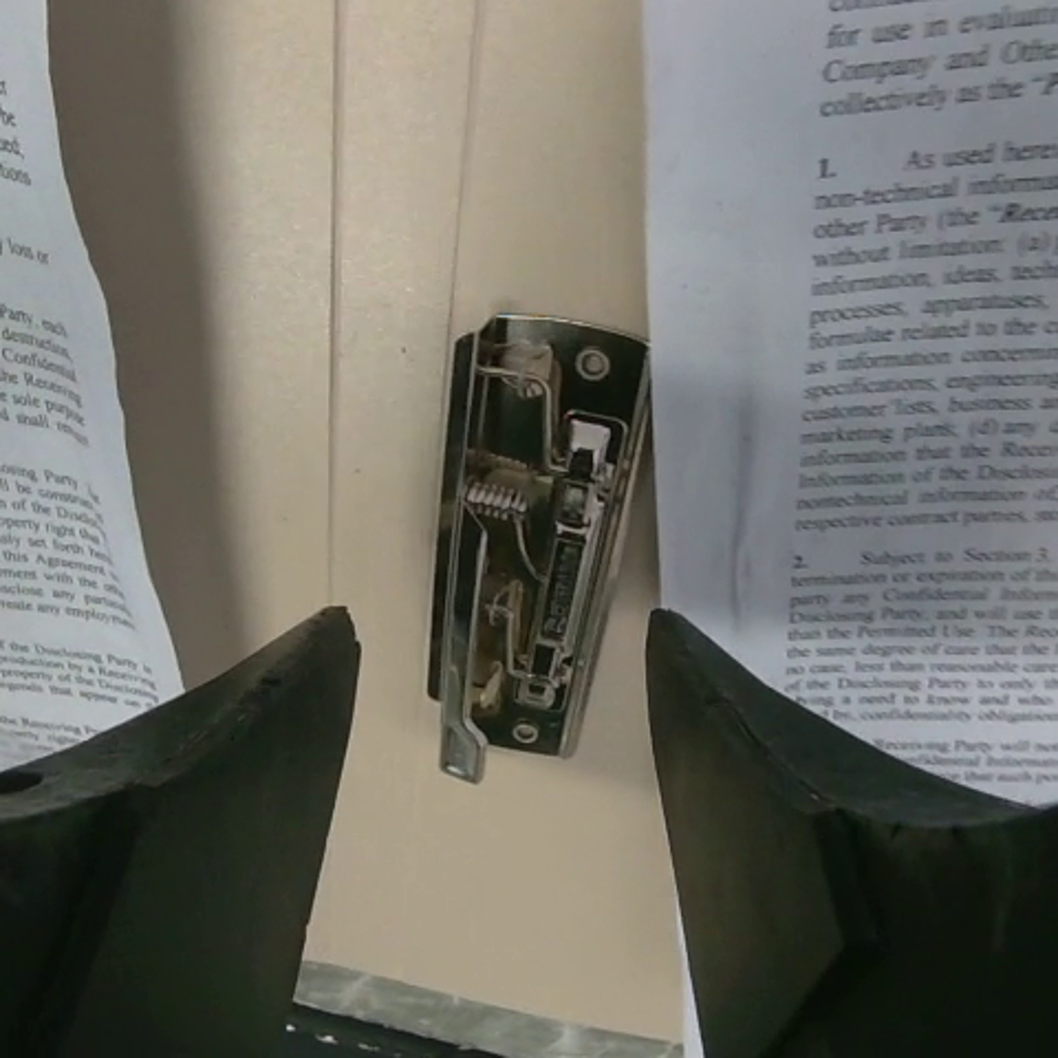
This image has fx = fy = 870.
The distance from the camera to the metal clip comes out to 16.8cm.
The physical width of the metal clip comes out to 3.5cm.
